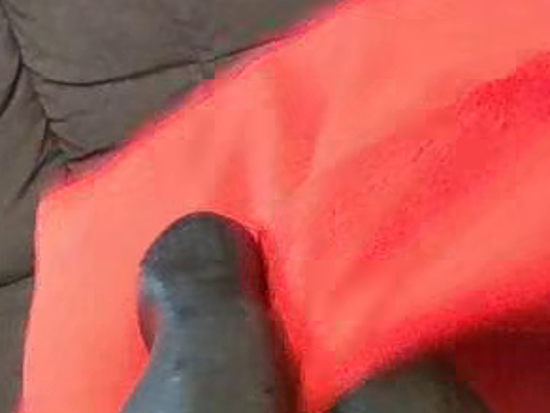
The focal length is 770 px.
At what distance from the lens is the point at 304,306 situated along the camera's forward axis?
0.070m

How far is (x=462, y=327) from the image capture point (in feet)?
0.209

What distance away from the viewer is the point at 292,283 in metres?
0.073

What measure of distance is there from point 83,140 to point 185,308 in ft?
1.898

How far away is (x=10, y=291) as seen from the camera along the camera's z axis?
2.150ft

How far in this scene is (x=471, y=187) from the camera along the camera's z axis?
0.073 metres

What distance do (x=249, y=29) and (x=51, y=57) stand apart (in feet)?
0.527

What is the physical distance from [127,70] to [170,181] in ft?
1.587

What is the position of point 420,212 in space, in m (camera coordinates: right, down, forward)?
(0.013, 0.001, 0.072)

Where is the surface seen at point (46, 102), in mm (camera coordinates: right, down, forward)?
(-186, -84, 613)

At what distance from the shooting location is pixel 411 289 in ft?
0.216

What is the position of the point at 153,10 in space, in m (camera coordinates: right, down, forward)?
(-0.090, -0.143, 0.562)

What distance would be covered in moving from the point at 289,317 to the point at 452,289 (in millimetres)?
15

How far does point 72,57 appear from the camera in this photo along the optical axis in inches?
23.27

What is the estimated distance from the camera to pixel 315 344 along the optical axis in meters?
0.067

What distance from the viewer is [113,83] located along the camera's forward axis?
59.4 cm
